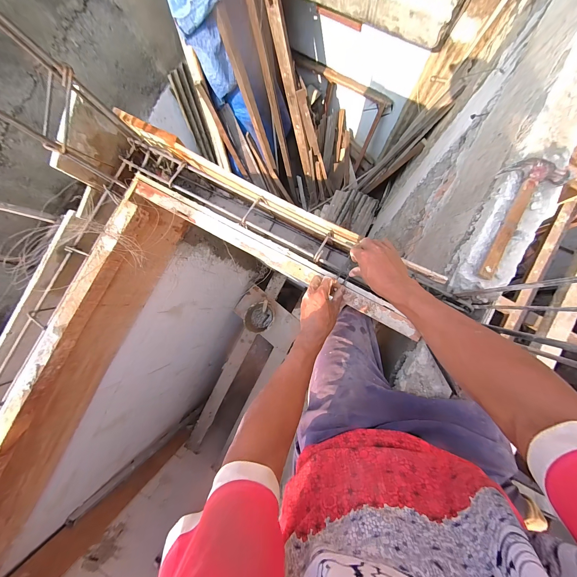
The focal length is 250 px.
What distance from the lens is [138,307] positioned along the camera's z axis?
0.908 m

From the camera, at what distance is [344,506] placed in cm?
33.6

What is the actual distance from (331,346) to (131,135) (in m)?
0.733

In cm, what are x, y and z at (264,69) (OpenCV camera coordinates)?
(-22.0, -196.4, 223.4)

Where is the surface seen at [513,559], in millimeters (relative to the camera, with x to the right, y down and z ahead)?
(171, 206, 189)

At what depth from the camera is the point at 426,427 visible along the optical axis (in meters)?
0.472

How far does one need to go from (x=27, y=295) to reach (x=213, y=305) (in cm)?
106.8

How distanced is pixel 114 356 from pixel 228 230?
71.0 centimetres

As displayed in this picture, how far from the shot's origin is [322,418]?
0.478 meters

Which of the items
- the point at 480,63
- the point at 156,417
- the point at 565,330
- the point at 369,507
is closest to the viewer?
the point at 369,507

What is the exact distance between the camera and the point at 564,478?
0.196 m

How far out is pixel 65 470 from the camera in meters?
1.003

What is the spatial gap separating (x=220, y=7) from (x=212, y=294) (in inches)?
80.43

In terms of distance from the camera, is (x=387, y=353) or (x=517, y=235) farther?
(x=387, y=353)

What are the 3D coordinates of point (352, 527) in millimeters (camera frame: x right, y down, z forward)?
(74, 275, 286)

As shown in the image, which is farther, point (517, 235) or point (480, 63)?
point (480, 63)

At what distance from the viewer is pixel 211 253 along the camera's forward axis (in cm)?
129.4

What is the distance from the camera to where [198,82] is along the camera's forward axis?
220.9 centimetres

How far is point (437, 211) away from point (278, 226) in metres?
0.542

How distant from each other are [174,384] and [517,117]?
2004mm

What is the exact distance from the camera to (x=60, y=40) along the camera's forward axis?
60.35 inches

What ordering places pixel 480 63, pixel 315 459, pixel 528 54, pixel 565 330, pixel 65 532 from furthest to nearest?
pixel 480 63 → pixel 65 532 → pixel 565 330 → pixel 528 54 → pixel 315 459

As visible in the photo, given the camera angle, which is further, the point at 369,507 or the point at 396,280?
the point at 396,280
